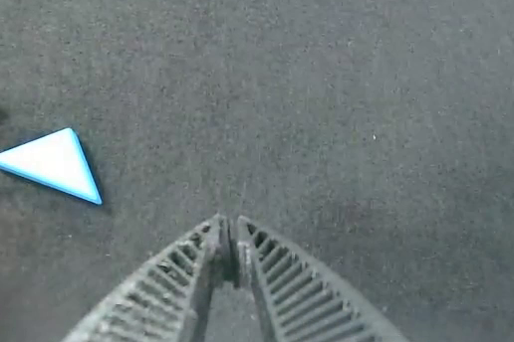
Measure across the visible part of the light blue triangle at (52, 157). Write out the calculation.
Real size ≈ 2.4 cm
Opposite edges: (43, 184), (63, 129)
Size in pixels = √((63 − 43)² + (184 − 129)²) = 59 px
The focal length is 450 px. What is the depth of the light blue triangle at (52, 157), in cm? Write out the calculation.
Distance = focal length × real size / size in pixels = 450 × 2.4 / 59 = 18.3 cm
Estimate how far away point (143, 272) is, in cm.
10.4
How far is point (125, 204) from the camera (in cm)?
18.5
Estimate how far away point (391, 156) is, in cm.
19.9
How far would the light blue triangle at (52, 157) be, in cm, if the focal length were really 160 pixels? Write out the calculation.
Distance = focal length × real size / size in pixels = 160 × 2.4 / 59 = 6.5 cm
